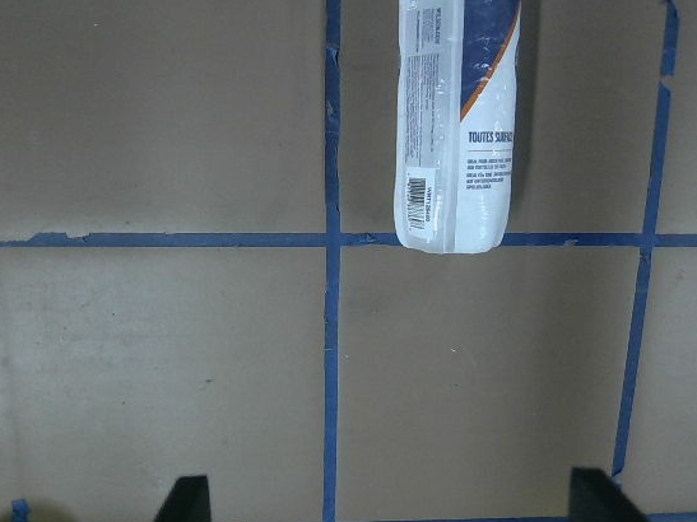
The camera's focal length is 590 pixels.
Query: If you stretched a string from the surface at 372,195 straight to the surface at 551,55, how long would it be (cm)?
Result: 15.8 centimeters
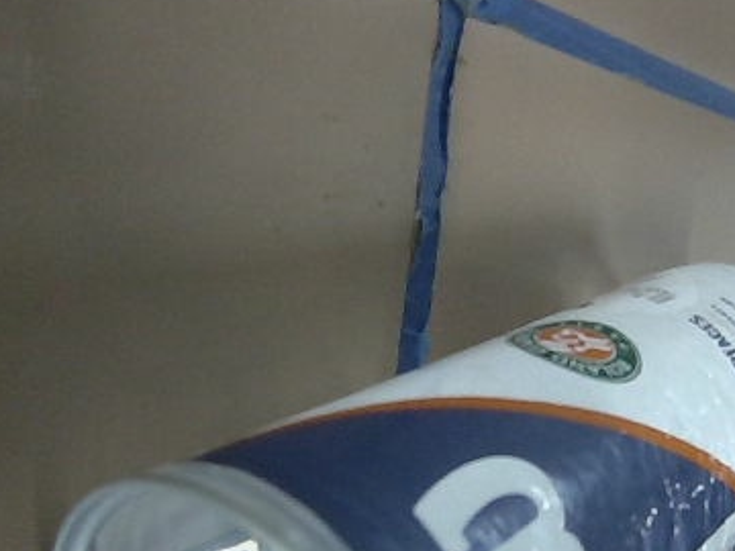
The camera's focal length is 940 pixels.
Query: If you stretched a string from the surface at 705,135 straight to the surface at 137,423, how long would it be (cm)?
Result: 23.4 centimeters
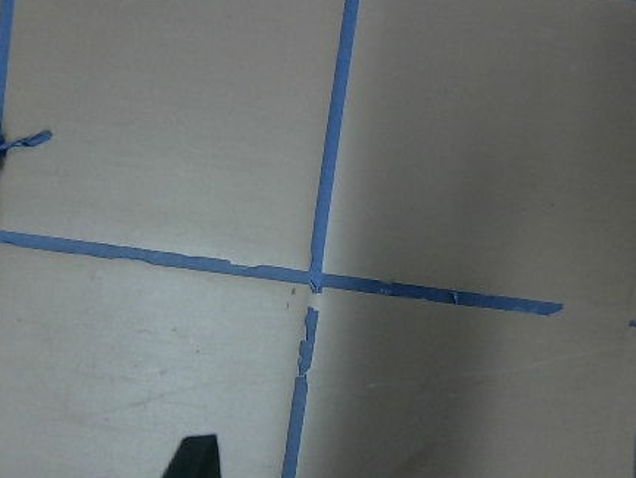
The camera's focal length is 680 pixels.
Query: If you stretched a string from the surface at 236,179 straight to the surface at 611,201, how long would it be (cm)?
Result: 27.7 centimeters
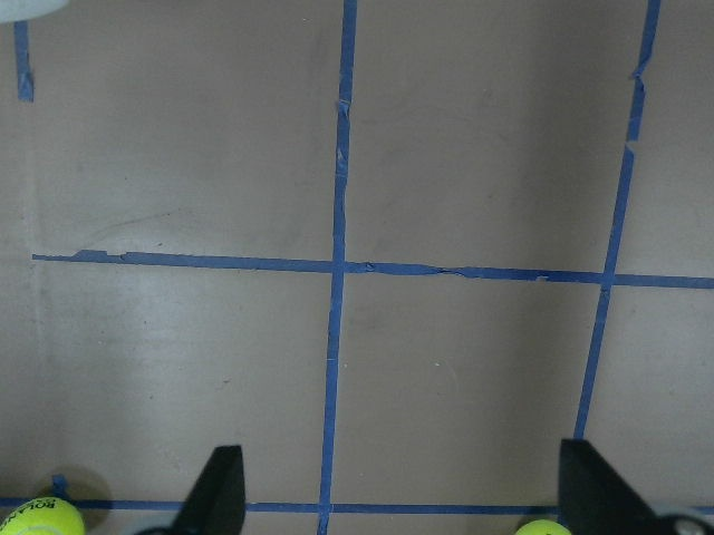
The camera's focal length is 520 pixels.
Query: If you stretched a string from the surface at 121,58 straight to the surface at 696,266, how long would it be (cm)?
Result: 51.1 centimeters
